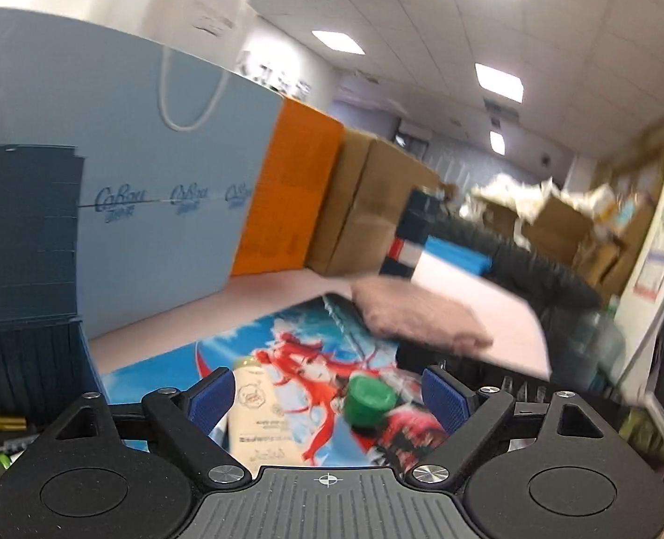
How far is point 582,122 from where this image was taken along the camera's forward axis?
316.7 centimetres

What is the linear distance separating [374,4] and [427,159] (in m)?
3.722

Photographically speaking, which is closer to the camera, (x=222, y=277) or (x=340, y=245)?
(x=222, y=277)

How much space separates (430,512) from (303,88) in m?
6.337

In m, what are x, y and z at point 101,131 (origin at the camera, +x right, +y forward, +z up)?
(-0.176, 0.210, 0.109)

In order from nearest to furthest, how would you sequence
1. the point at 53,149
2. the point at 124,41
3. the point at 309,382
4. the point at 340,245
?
the point at 53,149, the point at 124,41, the point at 309,382, the point at 340,245

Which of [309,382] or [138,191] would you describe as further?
[309,382]

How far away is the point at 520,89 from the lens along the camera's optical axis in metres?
3.348

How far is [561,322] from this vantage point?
137.1 centimetres

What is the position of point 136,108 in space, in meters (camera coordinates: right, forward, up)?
(-0.158, 0.230, 0.134)

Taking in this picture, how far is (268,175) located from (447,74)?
4618 mm

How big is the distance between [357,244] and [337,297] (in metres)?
0.149

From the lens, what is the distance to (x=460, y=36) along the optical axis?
2.797 m

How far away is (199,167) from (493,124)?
597.7 cm

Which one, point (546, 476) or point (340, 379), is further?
point (340, 379)

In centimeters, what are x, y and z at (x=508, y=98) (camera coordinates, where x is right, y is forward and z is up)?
(234.1, 381.8, 231.3)

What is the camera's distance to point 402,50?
12.561 ft

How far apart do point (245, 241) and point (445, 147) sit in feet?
21.111

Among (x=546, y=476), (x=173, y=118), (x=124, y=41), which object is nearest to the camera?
(x=546, y=476)

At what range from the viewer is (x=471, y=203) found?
2.063 m

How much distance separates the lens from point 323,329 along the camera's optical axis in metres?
0.480

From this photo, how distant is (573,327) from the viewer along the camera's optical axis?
1294 millimetres

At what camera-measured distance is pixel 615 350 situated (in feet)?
3.534
